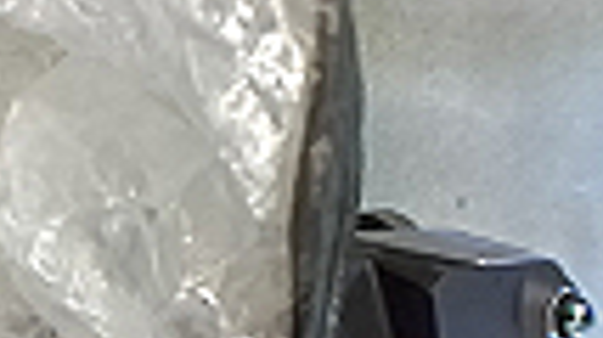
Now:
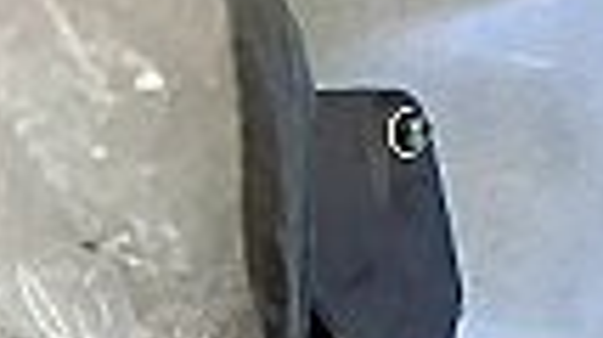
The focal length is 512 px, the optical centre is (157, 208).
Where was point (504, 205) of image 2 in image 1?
hidden
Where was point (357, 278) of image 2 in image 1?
out of view
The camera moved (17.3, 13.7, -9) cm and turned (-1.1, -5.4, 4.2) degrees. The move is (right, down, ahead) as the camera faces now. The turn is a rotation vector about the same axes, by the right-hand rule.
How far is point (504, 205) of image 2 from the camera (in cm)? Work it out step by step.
Same point in image 1: hidden, so can't triangulate
Depth: about 111.7 cm
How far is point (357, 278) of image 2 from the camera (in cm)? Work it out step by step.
Same point in image 1: out of view, so can't triangulate
Depth: about 52.5 cm
